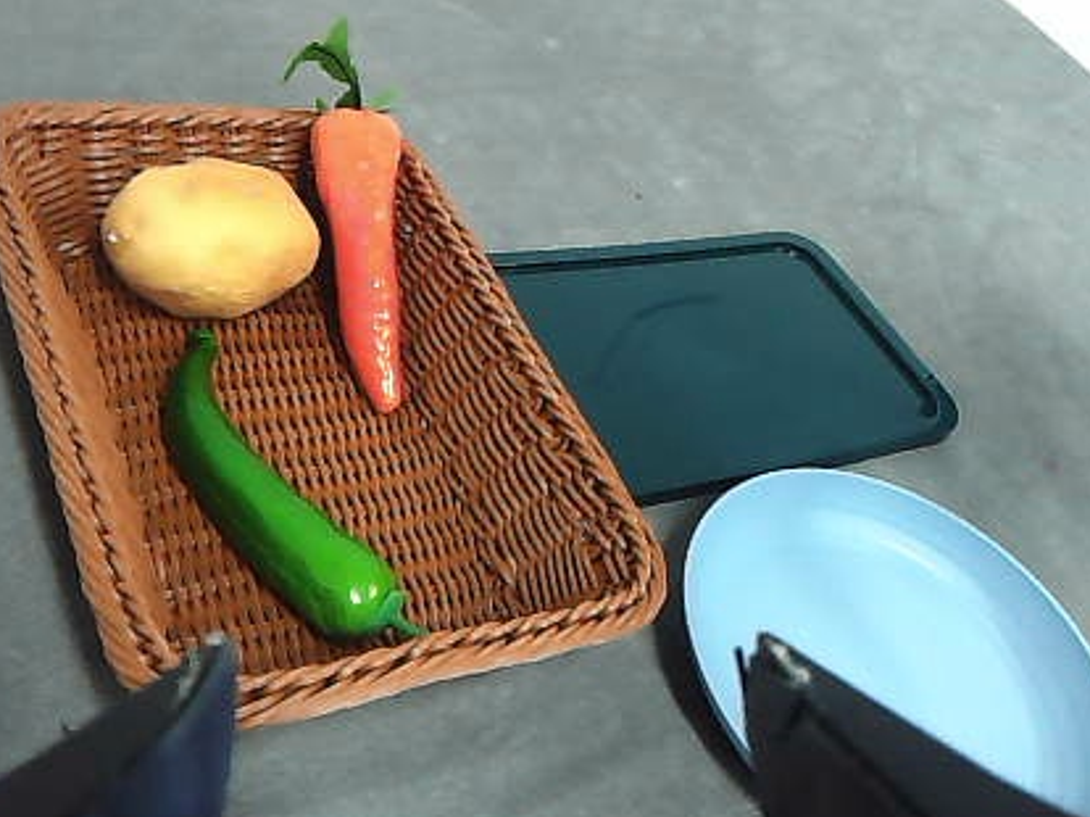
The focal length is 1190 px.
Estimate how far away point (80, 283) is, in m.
0.497
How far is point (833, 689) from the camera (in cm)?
11.4
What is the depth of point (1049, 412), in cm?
68.1
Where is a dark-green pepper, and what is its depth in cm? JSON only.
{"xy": [269, 499], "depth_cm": 41.5}
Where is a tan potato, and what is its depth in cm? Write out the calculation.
Location: (214, 238)
Edges: (101, 239), (319, 239)
Apparent size = 319 - 101 = 218 px
Actual size: about 8.6 cm
Depth = focal length * actual size / apparent size = 1190 * 8.6 / 218 = 46.9 cm
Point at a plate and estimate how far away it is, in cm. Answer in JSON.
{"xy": [909, 633], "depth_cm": 52.6}
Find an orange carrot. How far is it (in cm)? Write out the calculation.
Location: (364, 251)
Edges: (328, 36), (404, 386)
Apparent size = sqrt((404 - 328)^2 + (386 - 36)^2) = 358 px
Actual size: about 15.9 cm
Depth = focal length * actual size / apparent size = 1190 * 15.9 / 358 = 52.9 cm
